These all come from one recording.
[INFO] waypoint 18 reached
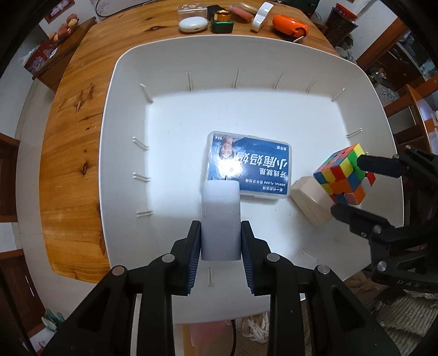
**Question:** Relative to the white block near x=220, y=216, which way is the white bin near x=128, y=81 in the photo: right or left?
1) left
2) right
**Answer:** 1

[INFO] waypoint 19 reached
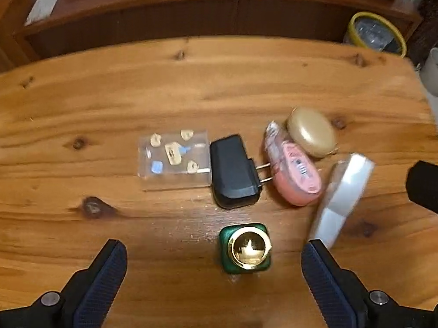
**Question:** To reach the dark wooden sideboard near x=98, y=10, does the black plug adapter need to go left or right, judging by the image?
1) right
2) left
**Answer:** 2

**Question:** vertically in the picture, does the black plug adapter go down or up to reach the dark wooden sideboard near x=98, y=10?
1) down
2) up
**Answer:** 2

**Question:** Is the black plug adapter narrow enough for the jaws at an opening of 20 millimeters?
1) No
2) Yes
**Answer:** 1

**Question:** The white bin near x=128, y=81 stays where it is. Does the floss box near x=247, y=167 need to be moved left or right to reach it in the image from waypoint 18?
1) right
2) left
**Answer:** 2

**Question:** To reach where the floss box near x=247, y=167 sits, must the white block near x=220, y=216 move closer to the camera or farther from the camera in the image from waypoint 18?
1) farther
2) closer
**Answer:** 1

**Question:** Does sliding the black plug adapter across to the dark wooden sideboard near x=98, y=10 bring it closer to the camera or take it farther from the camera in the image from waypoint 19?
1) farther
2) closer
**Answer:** 1

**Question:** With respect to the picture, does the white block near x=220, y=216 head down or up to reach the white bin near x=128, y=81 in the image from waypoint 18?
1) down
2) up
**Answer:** 2

